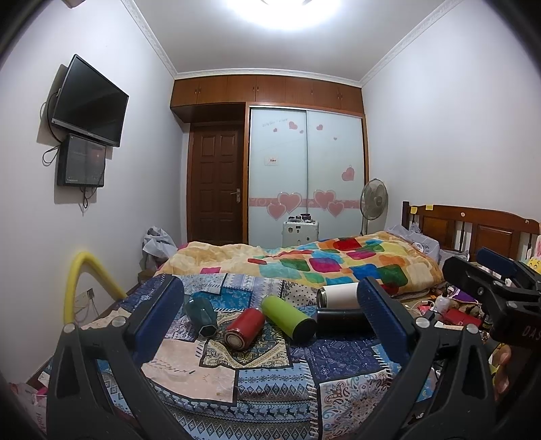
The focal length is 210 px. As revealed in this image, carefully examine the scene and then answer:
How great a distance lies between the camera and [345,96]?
2.33 meters

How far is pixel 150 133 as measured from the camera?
5.935ft

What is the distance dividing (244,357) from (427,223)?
1691mm

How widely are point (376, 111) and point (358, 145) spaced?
1.731ft

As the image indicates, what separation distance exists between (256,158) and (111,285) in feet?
6.52

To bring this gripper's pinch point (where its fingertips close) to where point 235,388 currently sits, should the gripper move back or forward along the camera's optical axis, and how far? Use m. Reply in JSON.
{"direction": "forward", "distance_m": 0.120}

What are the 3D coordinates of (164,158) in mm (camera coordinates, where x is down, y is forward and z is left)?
(-733, 2249, 1317)

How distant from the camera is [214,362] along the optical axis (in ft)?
1.05

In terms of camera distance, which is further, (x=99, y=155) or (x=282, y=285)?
(x=99, y=155)

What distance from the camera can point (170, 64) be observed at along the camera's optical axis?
1801mm

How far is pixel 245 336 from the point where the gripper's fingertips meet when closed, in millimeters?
317

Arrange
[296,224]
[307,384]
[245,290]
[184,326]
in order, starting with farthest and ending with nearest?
[296,224] > [245,290] > [184,326] > [307,384]

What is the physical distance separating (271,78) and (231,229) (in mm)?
2182

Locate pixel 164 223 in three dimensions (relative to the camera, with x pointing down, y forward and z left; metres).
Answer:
(0.066, 2.332, 1.315)

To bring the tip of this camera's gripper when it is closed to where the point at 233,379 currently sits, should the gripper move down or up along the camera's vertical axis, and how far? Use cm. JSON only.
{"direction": "down", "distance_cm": 24.3}

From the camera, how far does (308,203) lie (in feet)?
7.99

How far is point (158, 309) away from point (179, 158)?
3.11 meters

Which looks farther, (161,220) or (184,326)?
(161,220)

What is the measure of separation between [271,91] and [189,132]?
4.653ft

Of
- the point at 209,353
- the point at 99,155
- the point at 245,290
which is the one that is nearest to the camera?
the point at 209,353

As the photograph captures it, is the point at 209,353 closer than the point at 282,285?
Yes

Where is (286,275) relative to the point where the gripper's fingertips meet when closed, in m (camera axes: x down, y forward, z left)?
(0.206, 0.721, -0.065)

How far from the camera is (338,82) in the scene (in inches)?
90.08

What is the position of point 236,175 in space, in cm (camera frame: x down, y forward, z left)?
(-62.1, 294.1, 49.9)

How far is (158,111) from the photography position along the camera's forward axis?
6.195ft

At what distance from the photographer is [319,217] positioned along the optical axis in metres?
2.45

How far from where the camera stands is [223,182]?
294.2 centimetres
